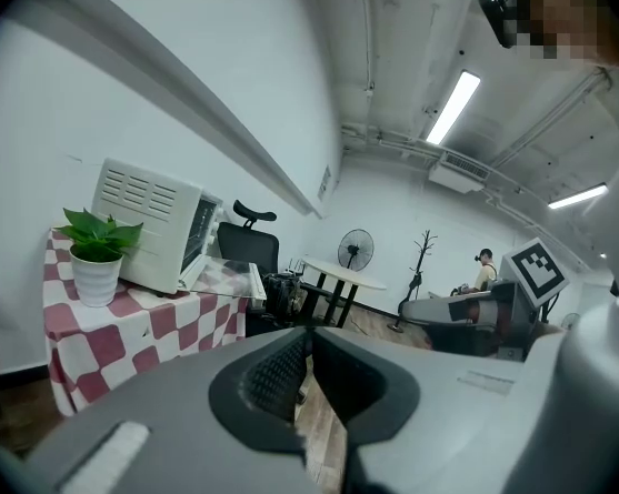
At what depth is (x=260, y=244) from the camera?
122.9cm

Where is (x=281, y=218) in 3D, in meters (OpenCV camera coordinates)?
(-0.336, -0.352, 1.999)

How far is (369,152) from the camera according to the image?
312.8cm

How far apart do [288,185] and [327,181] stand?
1.187 meters

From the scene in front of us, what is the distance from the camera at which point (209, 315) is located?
1.393 feet

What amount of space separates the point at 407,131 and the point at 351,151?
1207mm

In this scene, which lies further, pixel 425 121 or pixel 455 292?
pixel 455 292

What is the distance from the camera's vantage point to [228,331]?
551 millimetres

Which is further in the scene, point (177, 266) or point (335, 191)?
point (335, 191)

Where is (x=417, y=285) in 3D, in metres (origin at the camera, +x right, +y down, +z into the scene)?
(1.768, 0.632, 2.451)

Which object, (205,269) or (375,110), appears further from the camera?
(375,110)

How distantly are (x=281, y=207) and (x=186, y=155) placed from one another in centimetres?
125.2

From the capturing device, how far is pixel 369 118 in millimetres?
2281

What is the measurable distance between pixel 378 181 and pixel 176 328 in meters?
3.624

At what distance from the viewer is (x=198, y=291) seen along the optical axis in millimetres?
391

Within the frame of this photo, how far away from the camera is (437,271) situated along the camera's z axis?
9.167 ft

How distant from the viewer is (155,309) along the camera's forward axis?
256mm

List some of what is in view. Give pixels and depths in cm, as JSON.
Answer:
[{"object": "toaster oven", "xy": [155, 239], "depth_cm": 26.7}]
